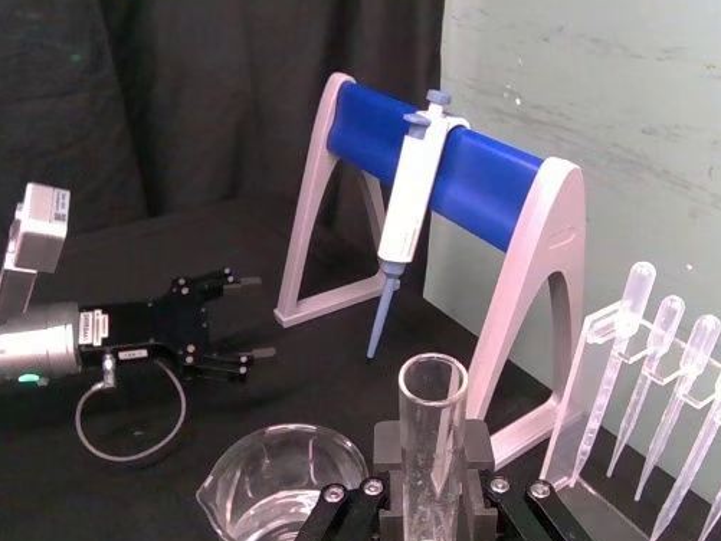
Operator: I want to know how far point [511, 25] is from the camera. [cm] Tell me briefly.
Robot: The camera is separated from point [511, 25] by 83.5 centimeters.
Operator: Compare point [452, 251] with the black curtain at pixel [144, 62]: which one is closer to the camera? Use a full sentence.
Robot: Comparing how far point [452, 251] and the black curtain at pixel [144, 62] are from the camera, the nearer is the black curtain at pixel [144, 62].
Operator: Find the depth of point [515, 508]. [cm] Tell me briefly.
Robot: The camera is separated from point [515, 508] by 12.8 centimeters.
